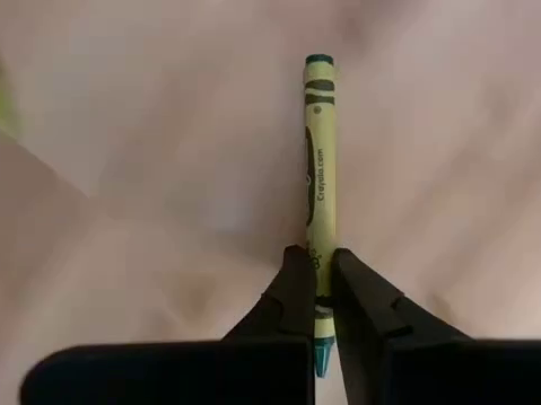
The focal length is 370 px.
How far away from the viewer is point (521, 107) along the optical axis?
0.105 m

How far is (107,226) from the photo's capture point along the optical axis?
0.116 m

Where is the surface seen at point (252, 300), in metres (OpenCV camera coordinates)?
(-0.005, 0.031, 0.115)

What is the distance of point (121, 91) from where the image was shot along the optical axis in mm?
113

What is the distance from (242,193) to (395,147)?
4.9 cm

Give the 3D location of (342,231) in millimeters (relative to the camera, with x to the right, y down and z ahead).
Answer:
(22, 9, 112)

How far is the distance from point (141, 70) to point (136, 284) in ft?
0.215

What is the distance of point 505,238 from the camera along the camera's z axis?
0.108 meters

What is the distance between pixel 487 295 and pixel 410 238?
3.0 cm

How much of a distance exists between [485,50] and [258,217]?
3.34 inches

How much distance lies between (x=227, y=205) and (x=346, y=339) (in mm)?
53

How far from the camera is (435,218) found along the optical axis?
0.109 m

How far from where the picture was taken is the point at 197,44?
11.0 centimetres

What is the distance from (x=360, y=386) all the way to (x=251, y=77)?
8.7 cm

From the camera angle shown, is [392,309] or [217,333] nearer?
[392,309]

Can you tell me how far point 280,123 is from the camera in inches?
4.35

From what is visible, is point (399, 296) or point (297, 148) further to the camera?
point (297, 148)

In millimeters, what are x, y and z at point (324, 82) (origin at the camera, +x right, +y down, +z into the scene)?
(16, -34, 104)

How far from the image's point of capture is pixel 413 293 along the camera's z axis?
111 mm

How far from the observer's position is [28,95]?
0.373 ft

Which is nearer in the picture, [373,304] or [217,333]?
[373,304]
